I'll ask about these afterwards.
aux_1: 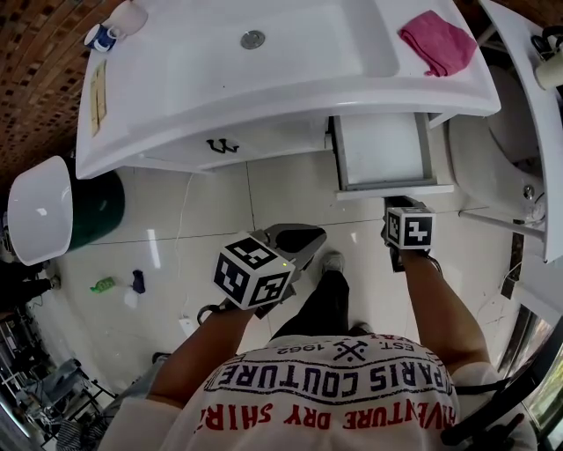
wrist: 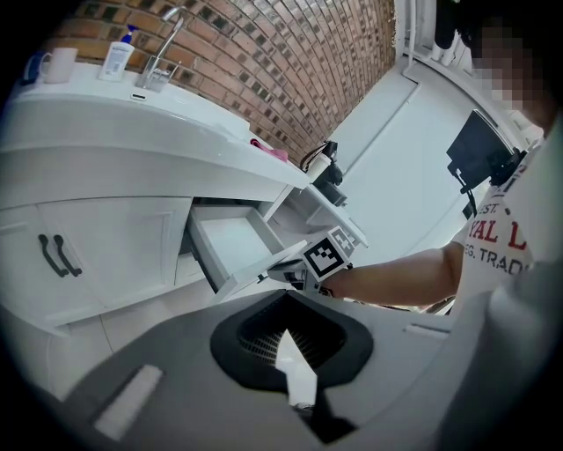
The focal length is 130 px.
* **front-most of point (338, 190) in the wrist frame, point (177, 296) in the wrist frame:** Point (177, 296) in the wrist frame.
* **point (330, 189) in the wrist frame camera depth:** 883 millimetres.
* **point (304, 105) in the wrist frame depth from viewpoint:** 826 millimetres.
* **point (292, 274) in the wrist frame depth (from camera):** 264 millimetres.
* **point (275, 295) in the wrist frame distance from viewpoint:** 94 millimetres.
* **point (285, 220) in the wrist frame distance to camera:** 968 millimetres.
